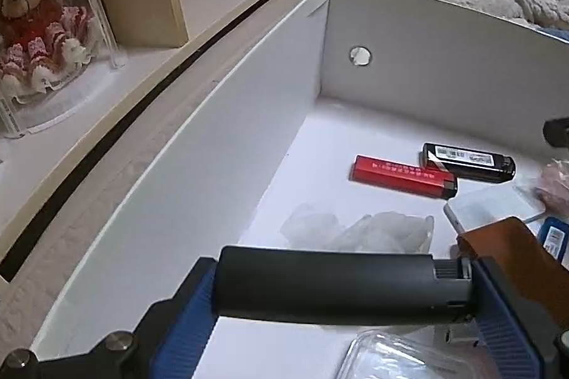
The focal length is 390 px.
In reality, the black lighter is 2.1 centimetres wide.
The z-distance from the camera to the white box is 30.0 centimetres.
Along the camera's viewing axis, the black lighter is 10.4 centimetres out.
